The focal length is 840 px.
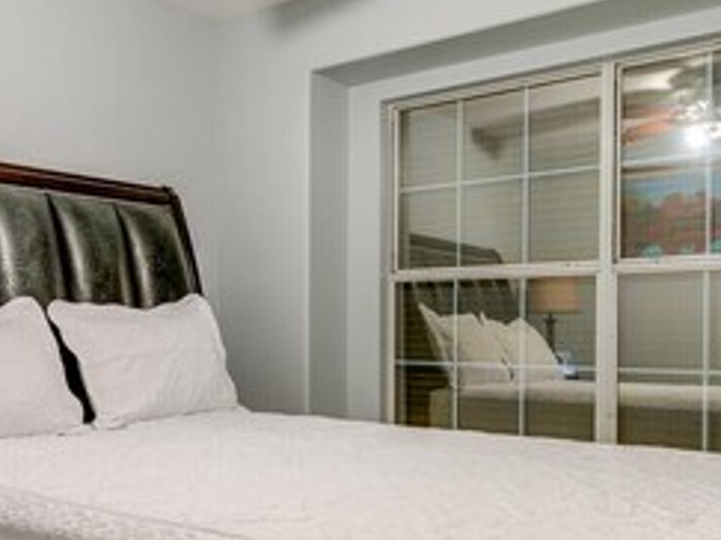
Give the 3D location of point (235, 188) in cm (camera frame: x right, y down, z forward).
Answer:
(-60, -37, 390)

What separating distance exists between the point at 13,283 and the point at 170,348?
0.57m

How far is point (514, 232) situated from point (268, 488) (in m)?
2.26

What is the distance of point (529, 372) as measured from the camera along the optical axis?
11.8 feet

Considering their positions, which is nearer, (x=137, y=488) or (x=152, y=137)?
(x=137, y=488)

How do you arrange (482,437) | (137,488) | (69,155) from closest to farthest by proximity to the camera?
(137,488), (482,437), (69,155)

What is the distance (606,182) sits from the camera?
3.42 m

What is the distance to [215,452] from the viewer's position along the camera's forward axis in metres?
2.05

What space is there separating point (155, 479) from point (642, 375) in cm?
222

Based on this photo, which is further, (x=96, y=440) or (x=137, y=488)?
(x=96, y=440)

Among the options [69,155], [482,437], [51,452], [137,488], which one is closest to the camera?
[137,488]

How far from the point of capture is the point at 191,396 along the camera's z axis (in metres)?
2.77

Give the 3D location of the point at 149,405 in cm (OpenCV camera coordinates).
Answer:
(-68, 43, 261)

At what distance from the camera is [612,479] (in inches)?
69.5

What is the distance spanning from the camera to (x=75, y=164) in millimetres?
3248

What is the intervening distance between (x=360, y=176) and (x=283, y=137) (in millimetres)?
411

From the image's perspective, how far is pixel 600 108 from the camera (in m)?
3.47

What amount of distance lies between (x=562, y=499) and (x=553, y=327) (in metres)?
2.05

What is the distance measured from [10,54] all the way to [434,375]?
86.3 inches

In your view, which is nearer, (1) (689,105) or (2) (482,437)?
(2) (482,437)

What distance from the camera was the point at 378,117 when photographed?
393cm

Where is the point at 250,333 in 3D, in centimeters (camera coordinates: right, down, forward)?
(-51, 29, 378)

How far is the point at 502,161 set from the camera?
12.1ft
